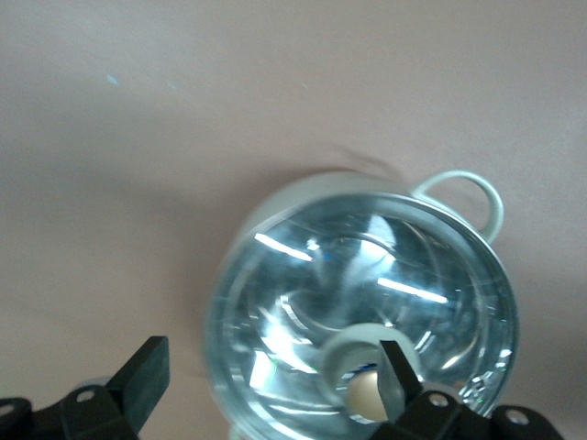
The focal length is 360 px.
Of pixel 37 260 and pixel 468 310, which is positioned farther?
pixel 37 260

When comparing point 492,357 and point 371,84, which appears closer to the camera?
point 492,357

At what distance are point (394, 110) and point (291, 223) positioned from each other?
0.622 ft

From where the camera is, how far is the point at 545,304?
0.406m

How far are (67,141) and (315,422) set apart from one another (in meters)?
0.371

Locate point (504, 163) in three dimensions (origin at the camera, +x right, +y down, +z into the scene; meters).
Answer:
(0.219, -0.063, 0.371)

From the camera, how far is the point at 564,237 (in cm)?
38.8

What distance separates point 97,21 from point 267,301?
0.317 meters

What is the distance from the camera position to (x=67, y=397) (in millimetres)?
104

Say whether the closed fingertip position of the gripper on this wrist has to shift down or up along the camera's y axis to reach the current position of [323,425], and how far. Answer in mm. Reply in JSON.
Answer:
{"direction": "down", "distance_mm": 117}

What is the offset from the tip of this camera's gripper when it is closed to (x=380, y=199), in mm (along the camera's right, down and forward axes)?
(67, -79, 77)

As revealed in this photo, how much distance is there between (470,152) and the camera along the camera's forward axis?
14.51 inches

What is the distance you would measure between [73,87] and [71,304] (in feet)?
0.795

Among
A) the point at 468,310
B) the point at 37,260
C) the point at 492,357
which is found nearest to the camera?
the point at 492,357

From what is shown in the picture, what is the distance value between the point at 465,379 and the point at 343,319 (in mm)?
124

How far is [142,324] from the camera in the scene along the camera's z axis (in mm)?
417

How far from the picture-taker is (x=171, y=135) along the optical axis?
36.8 centimetres

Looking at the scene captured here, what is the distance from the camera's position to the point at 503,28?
0.343m

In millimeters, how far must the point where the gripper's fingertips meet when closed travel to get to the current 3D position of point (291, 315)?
191

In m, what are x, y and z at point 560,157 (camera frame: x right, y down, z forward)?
(0.277, -0.070, 0.369)

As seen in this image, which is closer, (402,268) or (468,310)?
(468,310)

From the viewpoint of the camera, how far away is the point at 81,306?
0.412m

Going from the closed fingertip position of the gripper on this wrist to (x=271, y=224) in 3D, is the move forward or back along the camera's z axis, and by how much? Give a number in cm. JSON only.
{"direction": "forward", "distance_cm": 7.9}

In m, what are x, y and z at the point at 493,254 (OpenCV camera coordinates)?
(0.138, 0.021, 0.246)

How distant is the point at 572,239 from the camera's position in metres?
0.388

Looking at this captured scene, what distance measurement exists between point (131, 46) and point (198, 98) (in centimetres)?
8.1

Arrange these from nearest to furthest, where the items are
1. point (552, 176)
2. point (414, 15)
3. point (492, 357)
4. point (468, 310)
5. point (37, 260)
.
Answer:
1. point (492, 357)
2. point (468, 310)
3. point (414, 15)
4. point (552, 176)
5. point (37, 260)
